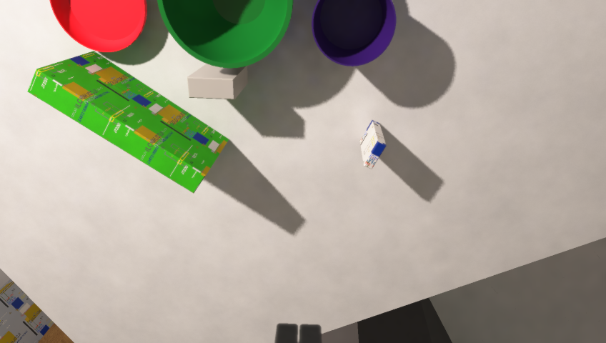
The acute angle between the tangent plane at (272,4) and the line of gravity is 42°.
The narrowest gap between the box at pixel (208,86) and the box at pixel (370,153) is 0.14 metres.
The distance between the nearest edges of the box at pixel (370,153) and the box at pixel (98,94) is 0.15 metres.
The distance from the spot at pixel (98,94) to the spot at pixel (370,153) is 0.26 metres.
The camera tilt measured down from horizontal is 64°.
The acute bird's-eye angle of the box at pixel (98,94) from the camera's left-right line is 35°.
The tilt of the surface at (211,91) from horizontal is 0°.
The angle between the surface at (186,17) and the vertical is 24°.
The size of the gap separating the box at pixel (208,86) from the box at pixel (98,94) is 0.04 metres.
